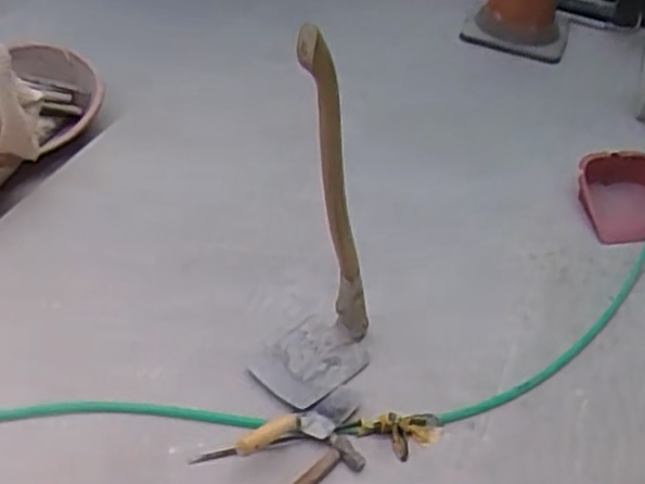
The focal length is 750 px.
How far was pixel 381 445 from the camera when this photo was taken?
55.26 inches

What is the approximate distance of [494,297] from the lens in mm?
1712

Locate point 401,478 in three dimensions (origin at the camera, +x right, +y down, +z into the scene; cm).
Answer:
(14.3, 42.7, 136.4)

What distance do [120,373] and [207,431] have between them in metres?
0.24

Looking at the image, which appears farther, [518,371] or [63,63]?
[63,63]

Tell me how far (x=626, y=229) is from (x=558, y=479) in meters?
0.77

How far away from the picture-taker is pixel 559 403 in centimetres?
154.9

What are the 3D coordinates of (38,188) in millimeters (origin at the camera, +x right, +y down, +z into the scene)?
(-698, -132, 1856)

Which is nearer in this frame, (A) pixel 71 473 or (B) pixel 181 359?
(A) pixel 71 473

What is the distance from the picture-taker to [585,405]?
1560 mm

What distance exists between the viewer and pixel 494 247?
1.83m

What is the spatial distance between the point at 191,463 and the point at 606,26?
2114 millimetres

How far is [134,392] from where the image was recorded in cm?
146.7

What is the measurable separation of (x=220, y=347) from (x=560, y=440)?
0.71m

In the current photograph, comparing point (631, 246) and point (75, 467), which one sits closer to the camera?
point (75, 467)

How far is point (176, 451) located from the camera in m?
1.37

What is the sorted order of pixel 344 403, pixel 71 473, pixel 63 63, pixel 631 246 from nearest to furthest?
pixel 71 473, pixel 344 403, pixel 631 246, pixel 63 63

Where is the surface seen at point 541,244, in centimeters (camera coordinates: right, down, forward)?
(53.8, 0.7, 185.2)

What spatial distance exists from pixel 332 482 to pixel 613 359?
0.73m

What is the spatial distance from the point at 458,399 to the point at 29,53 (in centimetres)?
153.2

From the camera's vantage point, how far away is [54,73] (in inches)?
83.39

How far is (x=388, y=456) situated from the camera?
54.74 inches

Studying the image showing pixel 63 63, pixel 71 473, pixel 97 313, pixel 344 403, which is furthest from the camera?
pixel 63 63
